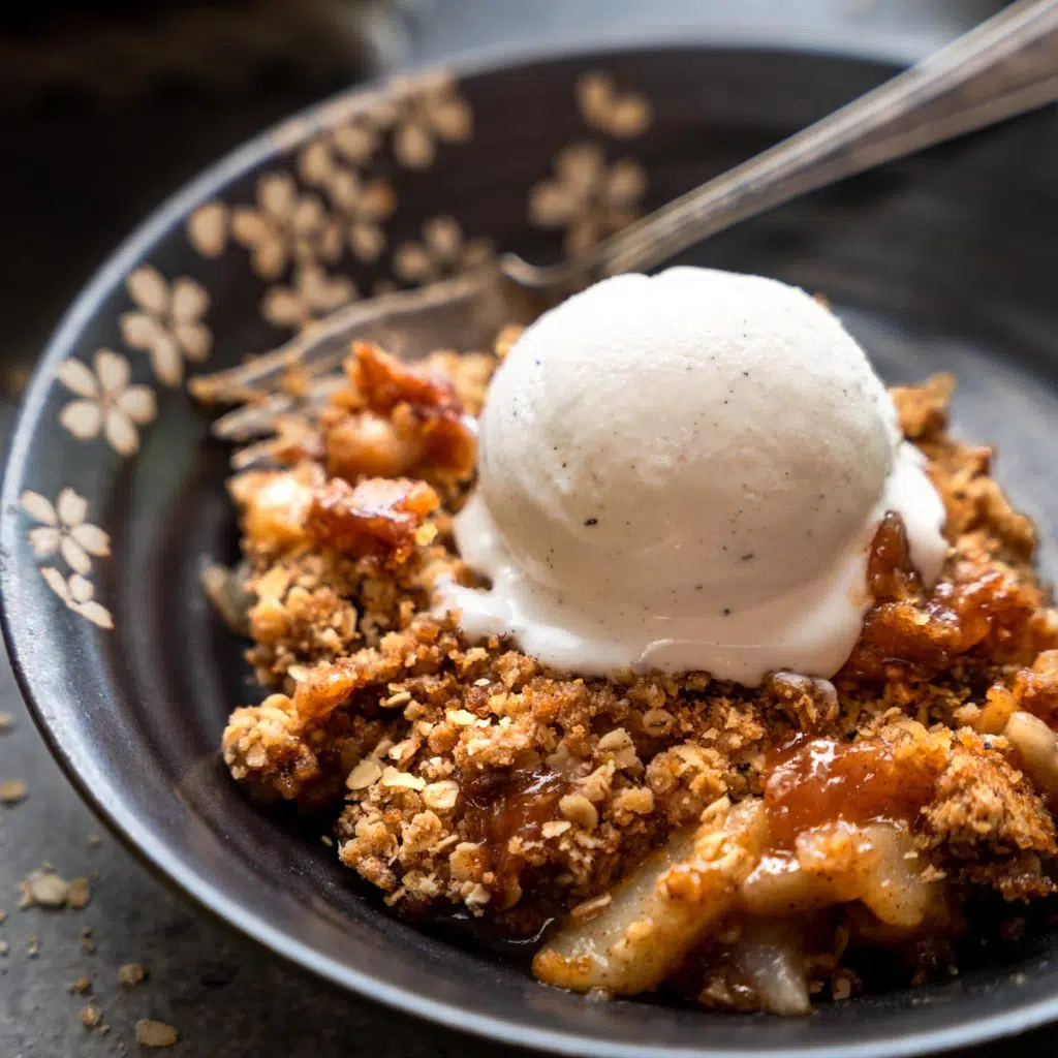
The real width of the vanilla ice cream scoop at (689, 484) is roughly 5.7 cm.
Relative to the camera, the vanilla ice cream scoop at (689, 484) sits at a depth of 22.7 cm.
